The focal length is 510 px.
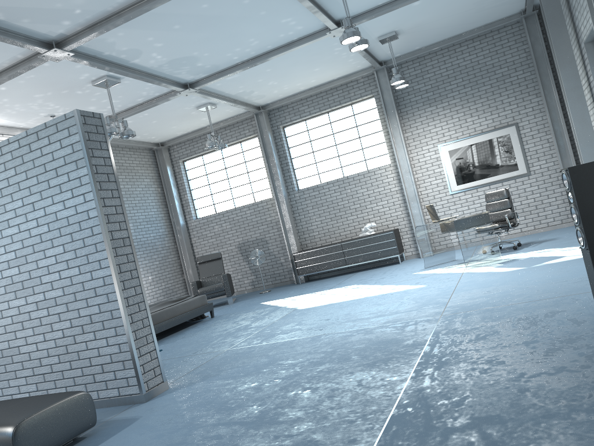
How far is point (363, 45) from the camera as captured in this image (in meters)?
6.51

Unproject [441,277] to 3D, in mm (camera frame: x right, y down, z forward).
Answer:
(1980, 753, 7064)

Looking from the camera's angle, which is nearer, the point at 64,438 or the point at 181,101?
the point at 64,438

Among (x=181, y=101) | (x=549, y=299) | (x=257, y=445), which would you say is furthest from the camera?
(x=181, y=101)

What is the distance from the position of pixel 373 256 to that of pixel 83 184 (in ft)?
22.9

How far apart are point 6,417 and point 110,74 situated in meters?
5.57

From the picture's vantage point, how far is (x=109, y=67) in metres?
7.06

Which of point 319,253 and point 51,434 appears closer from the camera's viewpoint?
point 51,434

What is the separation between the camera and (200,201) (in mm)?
12668

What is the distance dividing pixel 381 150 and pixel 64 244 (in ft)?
25.1

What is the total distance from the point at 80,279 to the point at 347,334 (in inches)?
97.3

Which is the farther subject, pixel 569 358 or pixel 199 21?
pixel 199 21

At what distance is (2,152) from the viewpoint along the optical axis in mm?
4656

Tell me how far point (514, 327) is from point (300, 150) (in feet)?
27.3

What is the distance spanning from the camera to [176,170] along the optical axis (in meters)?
12.6

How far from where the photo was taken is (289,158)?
11.6 meters

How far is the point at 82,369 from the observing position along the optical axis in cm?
447

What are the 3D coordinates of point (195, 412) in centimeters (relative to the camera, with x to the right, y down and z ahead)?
(-71, 133, 363)

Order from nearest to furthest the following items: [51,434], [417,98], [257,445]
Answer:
[257,445] → [51,434] → [417,98]

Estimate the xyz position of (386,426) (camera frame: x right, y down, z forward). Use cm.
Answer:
(45, 102, 258)

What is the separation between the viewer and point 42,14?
5.55m

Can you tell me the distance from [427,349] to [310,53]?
20.9 feet

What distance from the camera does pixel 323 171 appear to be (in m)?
11.4
